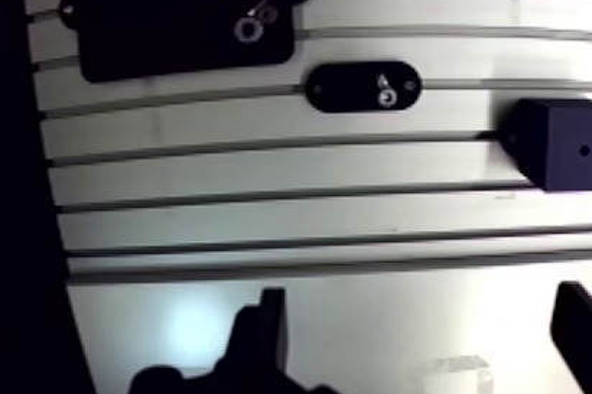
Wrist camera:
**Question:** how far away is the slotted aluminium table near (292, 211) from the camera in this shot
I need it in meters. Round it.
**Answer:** Roughly 0.53 m from the viewpoint.

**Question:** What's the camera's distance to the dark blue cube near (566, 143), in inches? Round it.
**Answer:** 17 in from the camera.

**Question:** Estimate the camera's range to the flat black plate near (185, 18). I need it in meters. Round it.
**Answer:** The depth is 0.46 m.

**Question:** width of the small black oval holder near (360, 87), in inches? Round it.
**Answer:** Roughly 2 in.

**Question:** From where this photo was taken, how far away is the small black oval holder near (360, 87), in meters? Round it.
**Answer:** Depth: 0.48 m.

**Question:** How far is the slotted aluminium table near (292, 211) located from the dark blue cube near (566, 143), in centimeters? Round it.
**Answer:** I get 26 cm.

